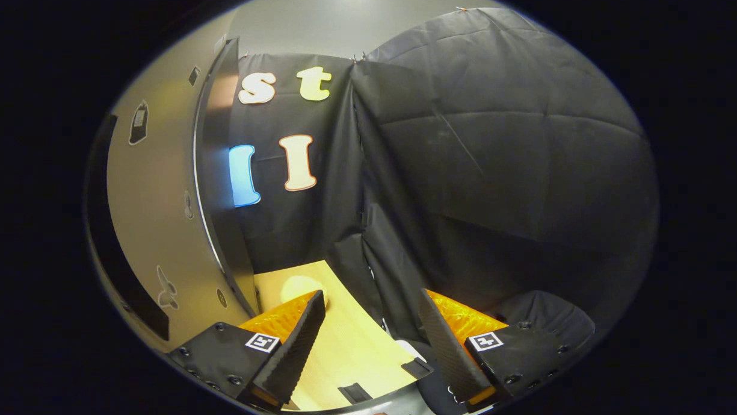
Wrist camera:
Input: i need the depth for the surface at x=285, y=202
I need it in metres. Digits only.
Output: 0.897
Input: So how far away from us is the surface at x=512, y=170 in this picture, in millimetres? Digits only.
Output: 383
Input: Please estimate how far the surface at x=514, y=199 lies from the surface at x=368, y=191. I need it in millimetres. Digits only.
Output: 740
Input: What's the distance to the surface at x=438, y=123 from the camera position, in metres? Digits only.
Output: 0.549
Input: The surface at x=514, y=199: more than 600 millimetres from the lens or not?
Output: No.
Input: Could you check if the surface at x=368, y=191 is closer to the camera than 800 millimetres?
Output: No.
